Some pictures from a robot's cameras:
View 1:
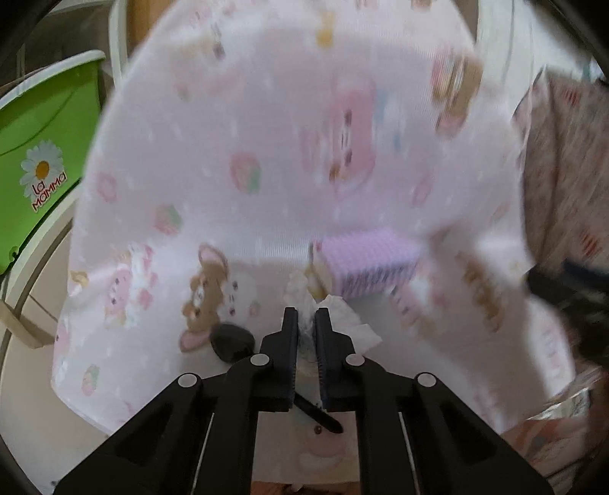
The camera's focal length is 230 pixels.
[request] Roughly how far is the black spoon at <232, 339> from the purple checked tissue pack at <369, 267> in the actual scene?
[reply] 0.110m
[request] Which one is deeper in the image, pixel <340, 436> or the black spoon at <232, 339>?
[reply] the black spoon at <232, 339>
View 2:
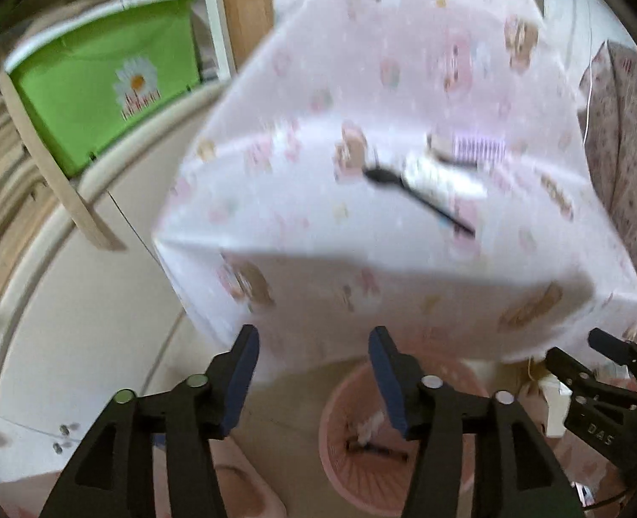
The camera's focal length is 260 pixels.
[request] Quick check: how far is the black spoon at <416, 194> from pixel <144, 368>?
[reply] 0.615m
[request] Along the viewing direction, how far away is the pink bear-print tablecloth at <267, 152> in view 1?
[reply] 0.153m
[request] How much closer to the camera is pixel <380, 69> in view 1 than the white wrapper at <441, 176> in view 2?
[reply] 0.115m
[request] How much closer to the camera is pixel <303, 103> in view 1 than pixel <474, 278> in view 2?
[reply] 0.029m
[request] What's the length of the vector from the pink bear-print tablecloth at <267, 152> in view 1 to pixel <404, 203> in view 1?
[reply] 0.124m
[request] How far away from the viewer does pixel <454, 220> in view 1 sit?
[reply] 0.203m
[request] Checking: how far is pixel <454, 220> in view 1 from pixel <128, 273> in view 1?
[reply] 0.336m
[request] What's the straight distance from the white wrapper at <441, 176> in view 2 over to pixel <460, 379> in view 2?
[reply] 0.282m
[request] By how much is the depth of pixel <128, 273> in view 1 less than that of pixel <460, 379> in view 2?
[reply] 0.123m
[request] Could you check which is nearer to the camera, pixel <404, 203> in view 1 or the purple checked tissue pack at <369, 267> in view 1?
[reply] the purple checked tissue pack at <369, 267> in view 1
